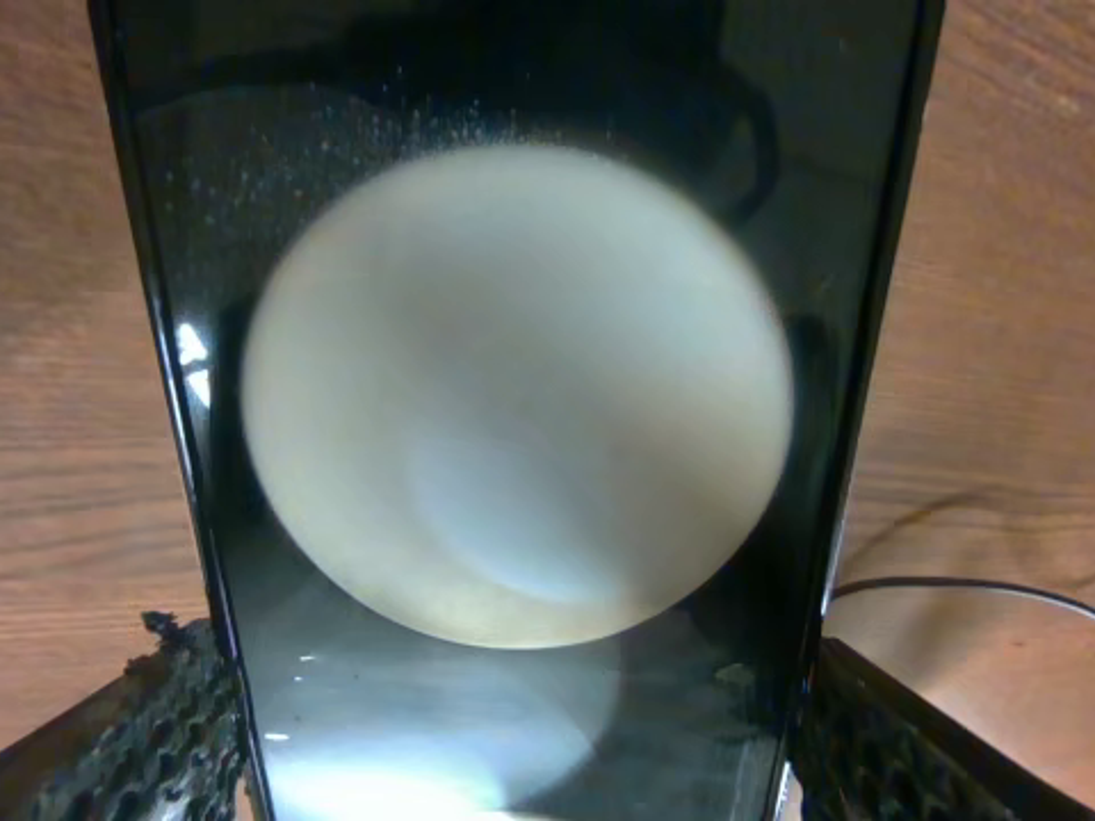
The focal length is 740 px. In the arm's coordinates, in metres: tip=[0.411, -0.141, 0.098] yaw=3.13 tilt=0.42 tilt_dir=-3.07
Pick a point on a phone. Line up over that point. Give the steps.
Phone: pixel (279, 94)
Where the gripper would land: (523, 674)
Gap right in the image ≈ -0.021 m
Gap up in the image ≈ 0.069 m
Image right, in the arm's axes = (cos(yaw), sin(yaw)) = (cos(3.13), sin(3.13)) = (-1.000, 0.012)
Image up, in the arm's axes = (-sin(yaw), cos(yaw)) = (-0.012, -1.000)
Move = gap right × image right + gap up × image up = -0.021 × (-1.000, 0.012) + 0.069 × (-0.012, -1.000) = (0.020, -0.069) m
Target = tip + move = (0.411, -0.141) + (0.020, -0.069) = (0.431, -0.210) m
Distance to move = √(0.020² + (-0.069)²) = 0.072 m
Lined up to begin with (within 0.02 m)? 0.072 ≥ 0.02, so no
